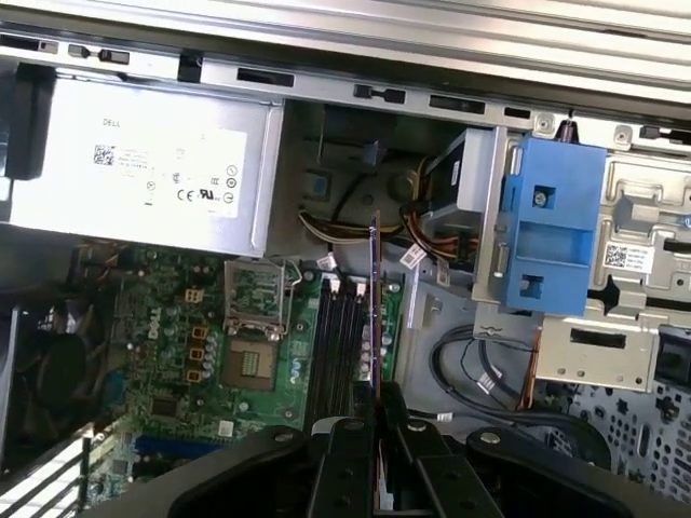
Query: Is the grey power supply found to the left or right of the blue drive caddy in this wrist-cam image?
Result: left
Query: Would the grey power supply be too wide to fit between fingers spread 19cm apart? True or false?
Result: false
